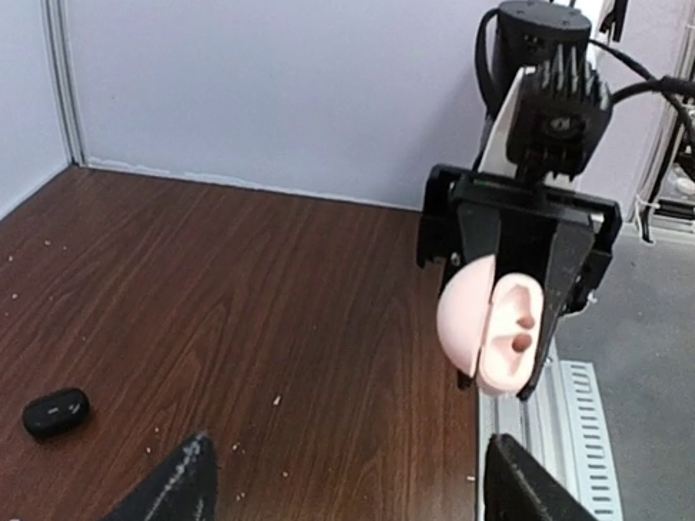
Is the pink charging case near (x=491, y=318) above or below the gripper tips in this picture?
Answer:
above
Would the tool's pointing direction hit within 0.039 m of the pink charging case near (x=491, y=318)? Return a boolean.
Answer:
false
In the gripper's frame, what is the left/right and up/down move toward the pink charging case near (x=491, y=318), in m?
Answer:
0.054 right, then 0.023 down
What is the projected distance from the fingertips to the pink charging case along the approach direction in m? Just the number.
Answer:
0.080
